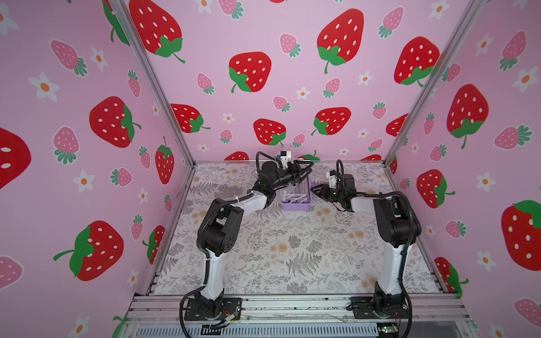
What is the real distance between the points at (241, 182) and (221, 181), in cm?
11.2
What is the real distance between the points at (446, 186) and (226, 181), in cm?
102.5
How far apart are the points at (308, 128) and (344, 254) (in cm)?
65.1
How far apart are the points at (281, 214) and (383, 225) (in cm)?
52.2
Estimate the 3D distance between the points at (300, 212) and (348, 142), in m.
0.502
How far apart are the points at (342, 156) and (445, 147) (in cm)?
50.8
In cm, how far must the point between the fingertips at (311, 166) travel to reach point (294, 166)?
10.0
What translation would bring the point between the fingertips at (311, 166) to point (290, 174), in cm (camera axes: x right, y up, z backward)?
-9.3, -3.4, 4.7
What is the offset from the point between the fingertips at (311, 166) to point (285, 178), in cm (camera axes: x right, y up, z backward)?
-11.1, -5.2, 4.9
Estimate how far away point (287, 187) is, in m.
0.827
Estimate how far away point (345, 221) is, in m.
0.992
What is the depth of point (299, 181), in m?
0.853
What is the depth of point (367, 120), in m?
1.071
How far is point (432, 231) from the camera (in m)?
0.921
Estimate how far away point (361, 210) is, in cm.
75.5
